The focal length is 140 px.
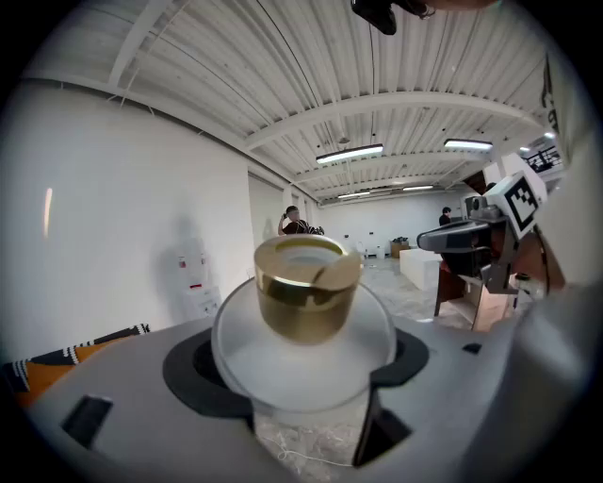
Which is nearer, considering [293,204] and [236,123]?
[236,123]

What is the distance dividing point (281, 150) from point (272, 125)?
76.9 centimetres

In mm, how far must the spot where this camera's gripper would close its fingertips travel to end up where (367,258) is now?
6582

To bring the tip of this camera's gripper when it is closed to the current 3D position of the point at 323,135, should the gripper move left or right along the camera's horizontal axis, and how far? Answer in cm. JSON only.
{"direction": "right", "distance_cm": 38.1}

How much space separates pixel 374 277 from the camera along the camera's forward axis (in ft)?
11.56

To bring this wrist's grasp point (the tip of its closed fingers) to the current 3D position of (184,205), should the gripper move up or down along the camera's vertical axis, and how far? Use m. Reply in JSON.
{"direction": "up", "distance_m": 0.457}

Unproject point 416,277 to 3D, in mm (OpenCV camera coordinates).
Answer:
(2446, 769, 2500)

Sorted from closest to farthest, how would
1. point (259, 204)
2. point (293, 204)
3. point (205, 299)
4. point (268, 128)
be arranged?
1. point (205, 299)
2. point (268, 128)
3. point (259, 204)
4. point (293, 204)

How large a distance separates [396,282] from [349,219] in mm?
3705

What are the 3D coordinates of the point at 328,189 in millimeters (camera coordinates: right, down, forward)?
(1018, -2016, 5222)

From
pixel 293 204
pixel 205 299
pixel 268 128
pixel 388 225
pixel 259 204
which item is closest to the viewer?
pixel 205 299

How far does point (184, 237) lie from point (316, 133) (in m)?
2.51

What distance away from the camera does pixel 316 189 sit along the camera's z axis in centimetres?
523.1

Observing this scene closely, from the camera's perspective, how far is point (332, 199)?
18.992 ft

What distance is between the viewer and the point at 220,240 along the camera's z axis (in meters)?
1.74

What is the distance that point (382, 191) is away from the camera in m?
5.15

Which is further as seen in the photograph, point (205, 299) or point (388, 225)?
point (388, 225)

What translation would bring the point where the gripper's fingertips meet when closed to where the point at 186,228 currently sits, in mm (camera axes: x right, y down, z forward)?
(-1270, -195, 1194)

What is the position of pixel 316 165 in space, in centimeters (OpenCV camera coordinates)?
(36.5, -194.1, 336.6)

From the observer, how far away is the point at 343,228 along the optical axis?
6.15 meters

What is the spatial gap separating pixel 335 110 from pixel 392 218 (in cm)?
537.5

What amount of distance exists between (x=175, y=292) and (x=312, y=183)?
460.4 centimetres

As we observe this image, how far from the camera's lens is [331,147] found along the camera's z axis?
101.69 inches

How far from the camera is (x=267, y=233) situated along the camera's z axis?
300.8cm

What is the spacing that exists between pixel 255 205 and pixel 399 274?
3994 mm

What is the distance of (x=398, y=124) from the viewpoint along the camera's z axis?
1782mm

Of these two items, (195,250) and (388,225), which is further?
(388,225)
